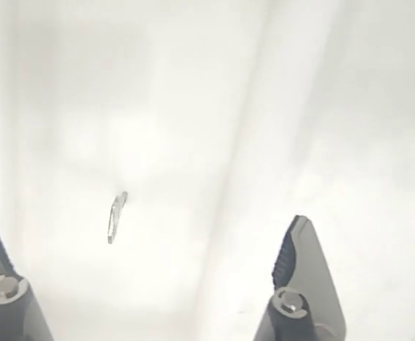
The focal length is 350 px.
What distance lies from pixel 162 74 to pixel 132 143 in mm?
43

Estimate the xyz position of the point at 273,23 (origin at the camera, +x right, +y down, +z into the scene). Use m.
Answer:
(0.035, -0.079, 0.201)

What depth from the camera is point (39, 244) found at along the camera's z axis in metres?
0.219

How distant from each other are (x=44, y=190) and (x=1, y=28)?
0.307 feet

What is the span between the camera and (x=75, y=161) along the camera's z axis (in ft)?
0.669

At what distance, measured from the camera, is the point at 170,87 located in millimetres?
202

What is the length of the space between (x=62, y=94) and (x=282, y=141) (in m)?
0.133

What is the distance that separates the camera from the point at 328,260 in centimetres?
26.2

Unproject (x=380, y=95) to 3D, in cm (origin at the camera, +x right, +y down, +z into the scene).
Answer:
(10.2, -4.4, 22.5)

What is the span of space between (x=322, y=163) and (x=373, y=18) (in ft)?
0.278

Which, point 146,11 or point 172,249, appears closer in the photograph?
point 146,11

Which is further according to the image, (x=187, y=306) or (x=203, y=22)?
(x=187, y=306)

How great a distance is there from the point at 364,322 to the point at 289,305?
243mm

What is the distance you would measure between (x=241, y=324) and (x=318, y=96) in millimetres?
176

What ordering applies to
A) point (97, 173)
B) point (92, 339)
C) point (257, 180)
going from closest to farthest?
point (97, 173) < point (257, 180) < point (92, 339)

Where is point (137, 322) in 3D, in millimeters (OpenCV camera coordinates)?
(-53, 118, 255)

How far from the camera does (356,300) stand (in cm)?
28.0

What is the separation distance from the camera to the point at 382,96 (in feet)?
0.739

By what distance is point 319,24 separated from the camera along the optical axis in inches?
8.08

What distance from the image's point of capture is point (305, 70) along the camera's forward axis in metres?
0.213

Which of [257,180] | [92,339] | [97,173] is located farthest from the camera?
[92,339]

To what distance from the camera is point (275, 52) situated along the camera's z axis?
0.676 feet

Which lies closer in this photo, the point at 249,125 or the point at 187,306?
the point at 249,125
